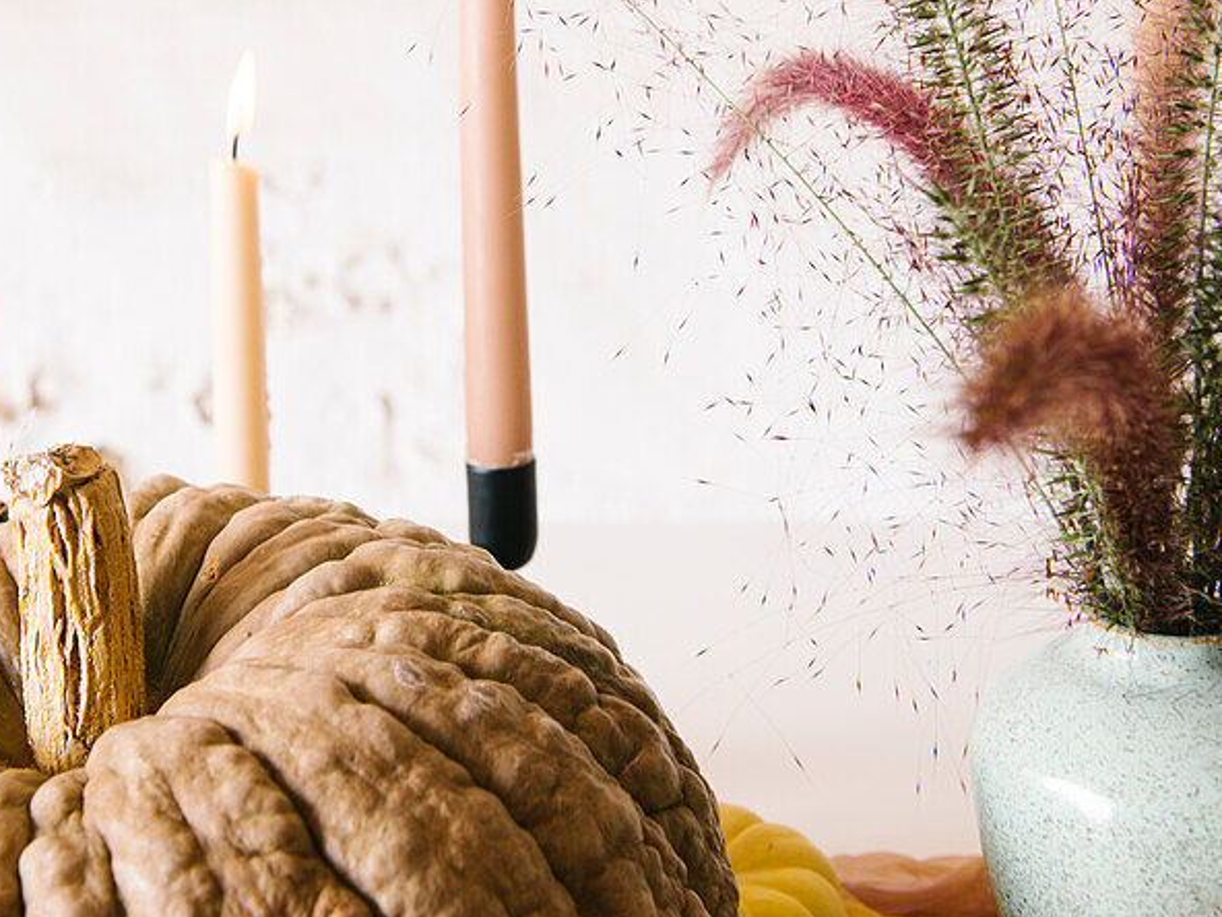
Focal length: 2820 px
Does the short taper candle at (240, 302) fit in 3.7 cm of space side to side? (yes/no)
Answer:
yes
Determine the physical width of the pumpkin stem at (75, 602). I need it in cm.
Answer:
3.2 cm wide.
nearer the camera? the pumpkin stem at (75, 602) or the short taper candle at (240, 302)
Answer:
It looks like the pumpkin stem is nearer.
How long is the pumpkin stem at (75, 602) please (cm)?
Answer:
Maybe 8.8 cm.
